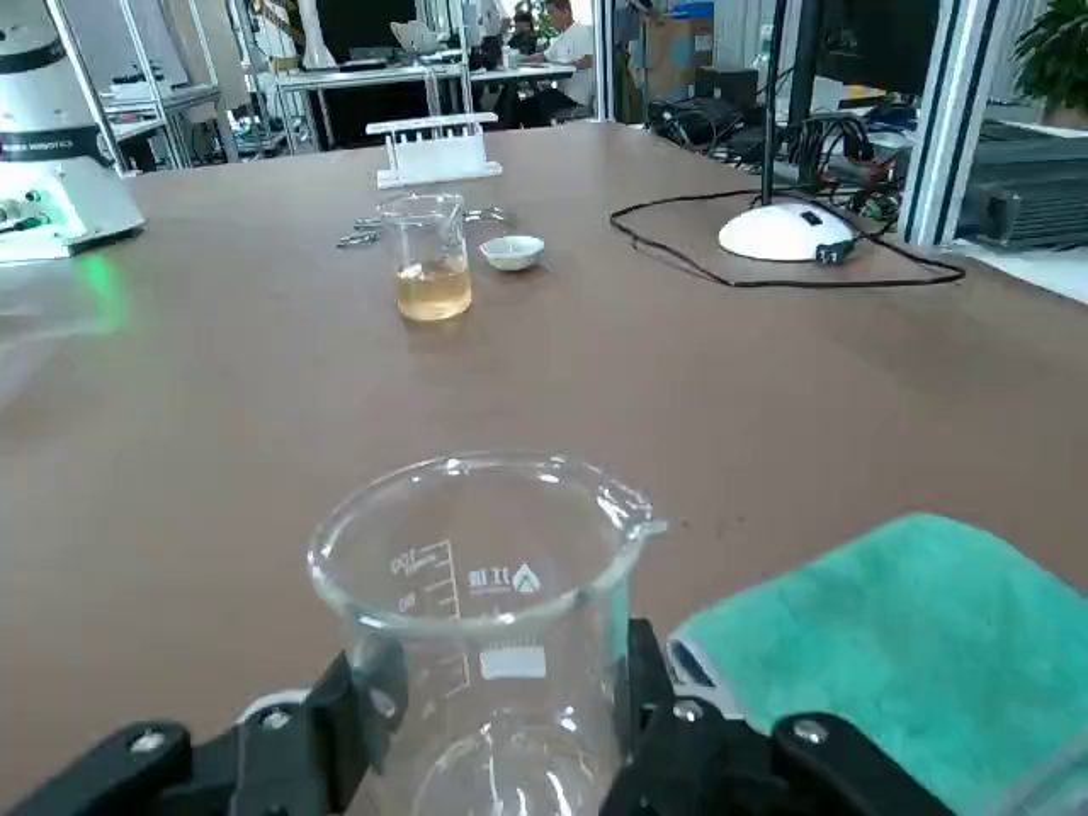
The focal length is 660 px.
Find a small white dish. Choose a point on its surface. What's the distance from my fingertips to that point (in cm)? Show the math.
Where the fingertips would meet: pixel (510, 641), depth ≈ 15.6 cm
Small white dish: pixel (512, 254), depth ≈ 68.4 cm
Forward = object depth - fingertip depth = 68.4 - 15.6 = 52.8 cm
Right of the fingertips ≈ -2.6 cm
Down from the fingertips ≈ -21.8 cm
Total distance = √(forward² + right² + down²) = √(52.8² + (-2.6)² + (-21.8)²) = 57.2 cm
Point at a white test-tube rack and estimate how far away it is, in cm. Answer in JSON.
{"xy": [436, 148], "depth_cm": 114.7}
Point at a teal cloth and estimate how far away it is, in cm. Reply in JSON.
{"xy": [923, 633], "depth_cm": 25.0}
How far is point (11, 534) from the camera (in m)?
0.37
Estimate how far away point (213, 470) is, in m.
0.41
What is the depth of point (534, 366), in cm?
50.9
